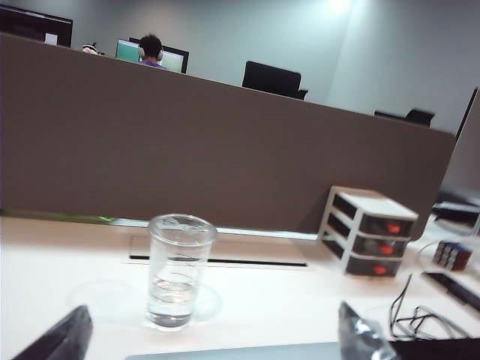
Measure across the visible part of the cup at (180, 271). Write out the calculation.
Physical size ≈ 15.9 cm
Endpoints: (180, 327), (182, 214)
Size in the image = sqrt((182 - 180)^2 + (327 - 214)^2) = 113 px
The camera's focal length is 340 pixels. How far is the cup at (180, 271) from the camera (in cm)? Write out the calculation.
Distance from the camera = focal length * physical size / size in the image = 340 * 15.9 / 113 = 47.8 cm
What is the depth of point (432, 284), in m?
0.782
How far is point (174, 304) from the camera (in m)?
0.463
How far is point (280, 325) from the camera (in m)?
0.538
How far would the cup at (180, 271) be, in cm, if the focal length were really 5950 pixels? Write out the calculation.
Distance from the camera = focal length * physical size / size in the image = 5950 * 15.9 / 113 = 837.2 cm
